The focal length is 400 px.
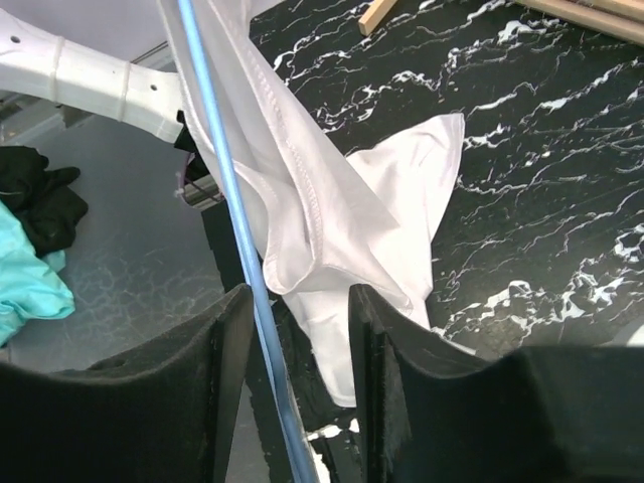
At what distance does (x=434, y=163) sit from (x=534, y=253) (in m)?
0.150

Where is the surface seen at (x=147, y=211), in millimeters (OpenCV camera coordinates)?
(-270, -51, 607)

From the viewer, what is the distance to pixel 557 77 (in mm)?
481

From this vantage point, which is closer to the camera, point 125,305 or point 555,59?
point 555,59

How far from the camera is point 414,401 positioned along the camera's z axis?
69mm

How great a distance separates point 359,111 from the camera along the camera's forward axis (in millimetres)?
549

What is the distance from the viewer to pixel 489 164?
0.475m

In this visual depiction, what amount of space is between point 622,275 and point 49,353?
0.751 metres

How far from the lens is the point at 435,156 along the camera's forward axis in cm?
47.0

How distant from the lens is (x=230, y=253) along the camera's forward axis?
1.774 ft

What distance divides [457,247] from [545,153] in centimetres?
15.2

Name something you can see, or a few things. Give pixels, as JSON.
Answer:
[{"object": "hanger wire", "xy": [233, 231]}, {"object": "t-shirt", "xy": [322, 221]}]

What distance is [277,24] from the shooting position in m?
0.641

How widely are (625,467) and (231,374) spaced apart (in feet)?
0.344

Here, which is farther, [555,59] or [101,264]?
[101,264]

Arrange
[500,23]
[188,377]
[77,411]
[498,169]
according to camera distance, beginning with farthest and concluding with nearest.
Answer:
[500,23], [498,169], [188,377], [77,411]

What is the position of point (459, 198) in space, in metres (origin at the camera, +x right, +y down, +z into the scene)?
(0.164, -0.056, 0.473)

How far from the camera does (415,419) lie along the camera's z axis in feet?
0.226
